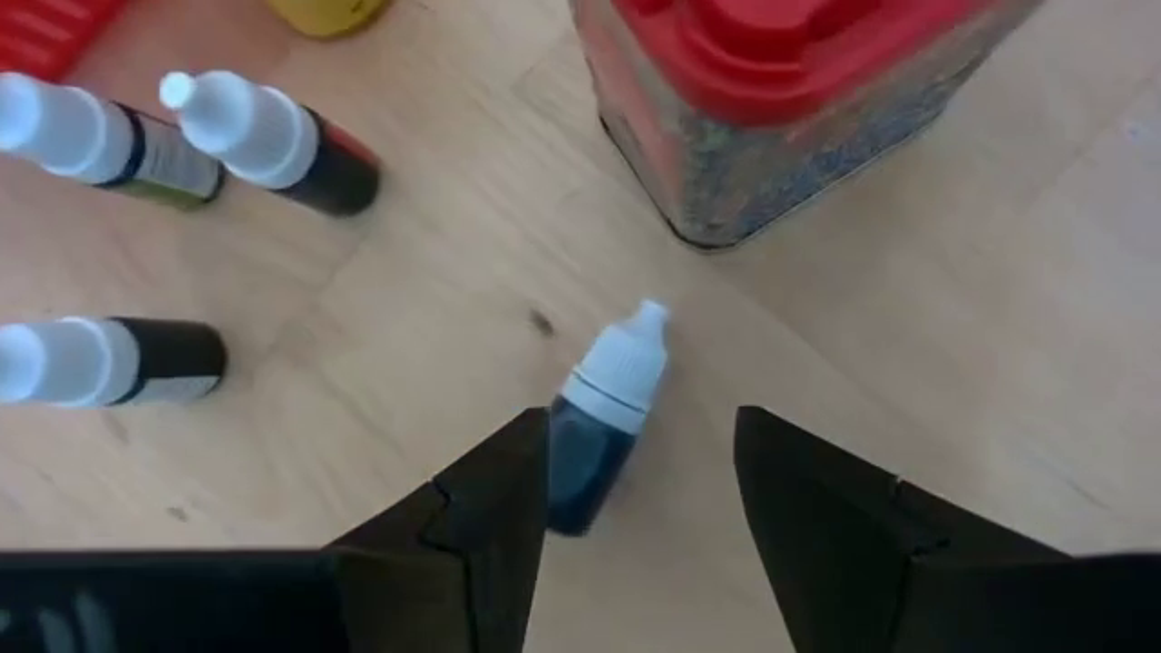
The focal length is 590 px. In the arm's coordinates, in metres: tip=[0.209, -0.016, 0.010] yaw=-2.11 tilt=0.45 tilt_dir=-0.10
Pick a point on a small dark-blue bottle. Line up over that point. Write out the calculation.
Small dark-blue bottle: pixel (599, 432)
Where the gripper would land: (647, 424)
Error right in the image ≈ -0.009 m
Error up in the image ≈ -0.001 m
Image right, in the arm's axes = (cos(yaw), sin(yaw)) = (cos(-2.11), sin(-2.11)) = (-0.513, -0.858)
Image up, in the arm's axes = (-sin(yaw), cos(yaw)) = (0.858, -0.513)
Move = error right * image right + error up * image up = -0.009 * (-0.513, -0.858) + (-0.001) * (0.858, -0.513) = (0.004, 0.008) m
Goal = tip + move = (0.209, -0.016) + (0.004, 0.008) = (0.213, -0.008) m
Distance to move = sqrt(0.004^2 + 0.008^2) = 0.009 m
Lined up before moving (within 0.02 m)? 0.009 < 0.02, so yes
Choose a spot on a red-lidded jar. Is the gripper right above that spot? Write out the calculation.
Red-lidded jar: pixel (800, 109)
Where the gripper would land: (647, 424)
Error right in the image ≈ 0.020 m
Error up in the image ≈ 0.038 m
Image right, in the arm's axes = (cos(yaw), sin(yaw)) = (cos(-2.11), sin(-2.11)) = (-0.513, -0.858)
Image up, in the arm's axes = (-sin(yaw), cos(yaw)) = (0.858, -0.513)
Move = error right * image right + error up * image up = 0.020 * (-0.513, -0.858) + 0.038 * (0.858, -0.513) = (0.022, -0.037) m
Goal = tip + move = (0.209, -0.016) + (0.022, -0.037) = (0.231, -0.053) m
Distance to move = sqrt(0.022^2 + (-0.037)^2) = 0.043 m
Lined up (within 0.02 m)? 0.043 >= 0.02, so no
